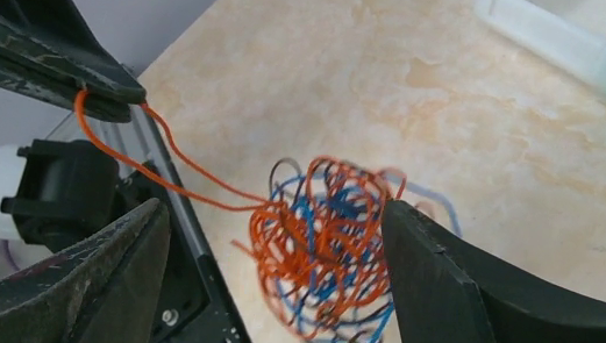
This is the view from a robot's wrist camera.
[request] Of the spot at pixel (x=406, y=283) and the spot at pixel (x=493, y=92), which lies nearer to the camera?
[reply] The spot at pixel (x=406, y=283)
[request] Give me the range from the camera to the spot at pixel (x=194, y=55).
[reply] 61.7 cm
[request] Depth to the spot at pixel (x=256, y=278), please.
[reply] 42.5 cm
